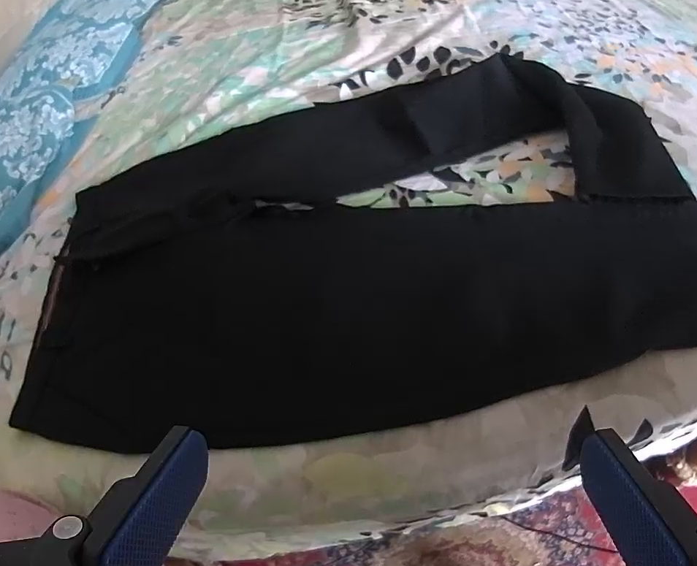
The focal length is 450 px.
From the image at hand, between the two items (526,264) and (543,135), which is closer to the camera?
(526,264)

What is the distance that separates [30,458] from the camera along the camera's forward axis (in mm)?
323

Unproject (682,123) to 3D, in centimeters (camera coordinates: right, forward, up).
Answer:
(42.9, 44.2, 21.7)

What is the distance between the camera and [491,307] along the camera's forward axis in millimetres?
331

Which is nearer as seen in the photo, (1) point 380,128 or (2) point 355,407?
(2) point 355,407

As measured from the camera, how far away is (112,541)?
6.5cm

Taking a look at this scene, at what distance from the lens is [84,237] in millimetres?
484

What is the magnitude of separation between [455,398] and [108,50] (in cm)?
105.9

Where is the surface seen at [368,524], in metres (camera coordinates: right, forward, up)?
(0.012, 0.293, -0.175)

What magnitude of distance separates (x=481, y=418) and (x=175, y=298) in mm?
283

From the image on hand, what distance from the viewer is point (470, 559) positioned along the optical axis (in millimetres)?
581

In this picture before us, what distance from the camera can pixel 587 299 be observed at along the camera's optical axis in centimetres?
31.5

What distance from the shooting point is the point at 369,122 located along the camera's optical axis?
52.0 cm

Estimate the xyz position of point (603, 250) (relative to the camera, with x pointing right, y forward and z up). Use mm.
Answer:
(215, 337, 29)

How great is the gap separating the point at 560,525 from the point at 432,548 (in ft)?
0.688

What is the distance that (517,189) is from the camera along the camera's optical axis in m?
0.412

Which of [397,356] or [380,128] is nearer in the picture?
[397,356]

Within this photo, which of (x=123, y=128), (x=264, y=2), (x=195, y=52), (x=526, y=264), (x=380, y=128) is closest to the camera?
(x=526, y=264)

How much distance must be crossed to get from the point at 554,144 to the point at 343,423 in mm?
375

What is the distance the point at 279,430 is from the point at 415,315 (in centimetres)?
13.3

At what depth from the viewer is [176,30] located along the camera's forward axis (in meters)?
0.925

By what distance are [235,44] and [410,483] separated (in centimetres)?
82.3

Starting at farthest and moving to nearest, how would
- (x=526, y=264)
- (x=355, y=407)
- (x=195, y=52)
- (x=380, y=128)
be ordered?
1. (x=195, y=52)
2. (x=380, y=128)
3. (x=526, y=264)
4. (x=355, y=407)
